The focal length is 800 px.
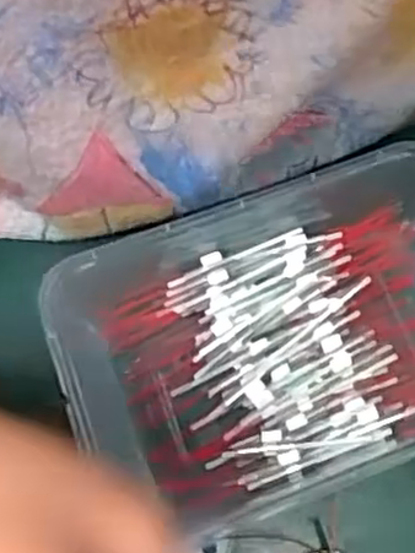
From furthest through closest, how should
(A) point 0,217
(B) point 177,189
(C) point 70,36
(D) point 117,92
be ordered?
(A) point 0,217 > (B) point 177,189 > (D) point 117,92 > (C) point 70,36

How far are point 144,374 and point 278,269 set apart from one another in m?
0.071

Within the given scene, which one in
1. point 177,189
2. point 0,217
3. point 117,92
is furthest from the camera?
point 0,217

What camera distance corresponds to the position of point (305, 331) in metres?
0.333

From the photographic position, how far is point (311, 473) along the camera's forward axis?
1.013 ft

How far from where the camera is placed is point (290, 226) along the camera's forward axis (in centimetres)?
33.2

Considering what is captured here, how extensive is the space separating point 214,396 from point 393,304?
0.283 feet

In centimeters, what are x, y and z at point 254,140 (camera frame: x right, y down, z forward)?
(1.8, -5.2, 30.1)

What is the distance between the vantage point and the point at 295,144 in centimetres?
32.5

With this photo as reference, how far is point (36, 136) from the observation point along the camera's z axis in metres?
0.279

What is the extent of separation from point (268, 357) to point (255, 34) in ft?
0.441

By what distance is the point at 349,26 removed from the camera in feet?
0.849

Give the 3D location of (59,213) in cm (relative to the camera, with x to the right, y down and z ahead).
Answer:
(-5.9, -2.5, 32.4)

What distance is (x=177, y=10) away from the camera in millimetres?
254

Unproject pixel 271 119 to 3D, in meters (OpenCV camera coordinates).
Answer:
(0.024, -0.058, 0.291)

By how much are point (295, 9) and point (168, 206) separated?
105 mm

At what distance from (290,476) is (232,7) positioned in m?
0.175

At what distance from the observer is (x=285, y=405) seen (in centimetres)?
32.8

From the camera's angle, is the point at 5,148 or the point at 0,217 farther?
the point at 0,217

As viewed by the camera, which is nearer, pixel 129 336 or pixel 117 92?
pixel 117 92

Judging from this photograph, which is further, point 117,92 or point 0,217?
point 0,217

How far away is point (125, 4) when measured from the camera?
0.801 feet

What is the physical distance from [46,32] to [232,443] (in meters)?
0.175
